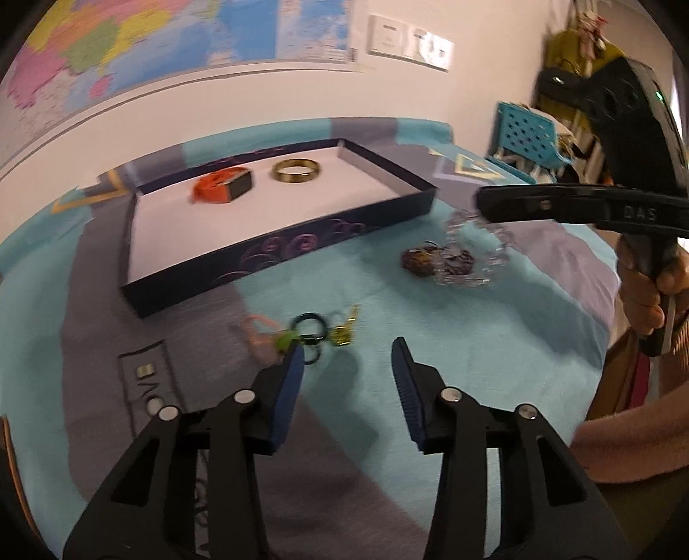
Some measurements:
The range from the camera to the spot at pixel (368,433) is 0.117 metres.
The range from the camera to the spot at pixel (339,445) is 0.111 metres.
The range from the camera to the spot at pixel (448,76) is 0.485 metres.
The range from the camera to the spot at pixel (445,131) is 0.571 metres.
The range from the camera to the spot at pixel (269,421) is 0.069 metres.
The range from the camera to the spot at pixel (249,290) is 0.177 metres.
